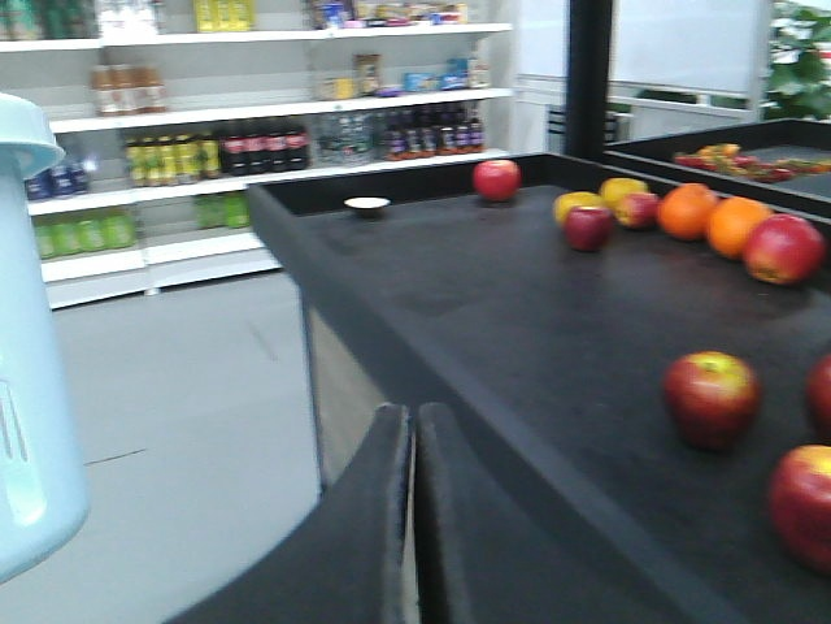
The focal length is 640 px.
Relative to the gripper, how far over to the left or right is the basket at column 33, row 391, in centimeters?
13.0 left
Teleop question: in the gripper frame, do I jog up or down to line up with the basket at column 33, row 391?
down
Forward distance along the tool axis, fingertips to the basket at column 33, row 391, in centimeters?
9.8
